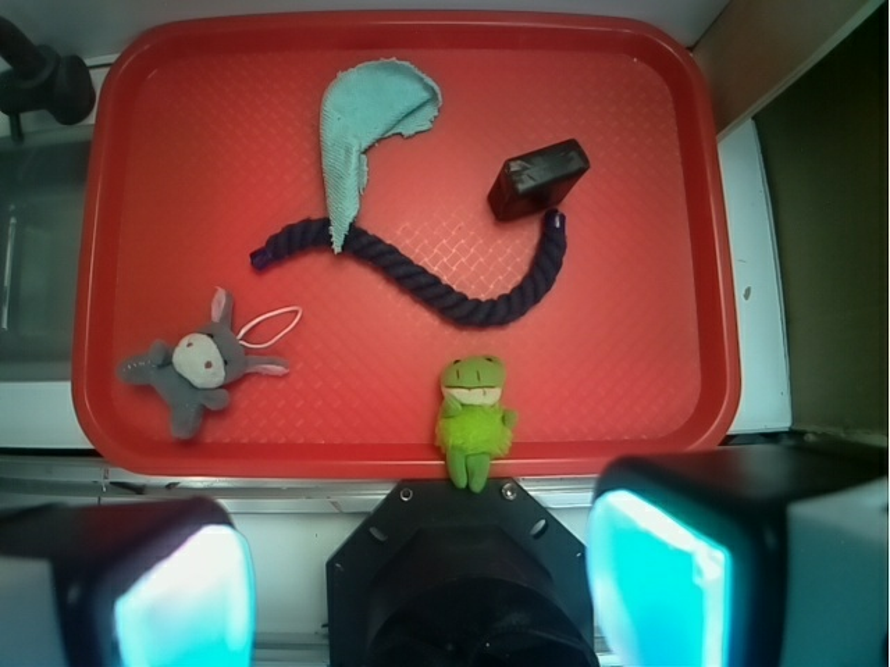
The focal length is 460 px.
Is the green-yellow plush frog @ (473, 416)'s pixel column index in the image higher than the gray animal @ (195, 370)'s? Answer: yes
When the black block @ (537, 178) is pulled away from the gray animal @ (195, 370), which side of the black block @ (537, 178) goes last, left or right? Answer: left
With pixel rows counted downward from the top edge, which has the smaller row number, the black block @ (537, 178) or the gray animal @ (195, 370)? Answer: the black block
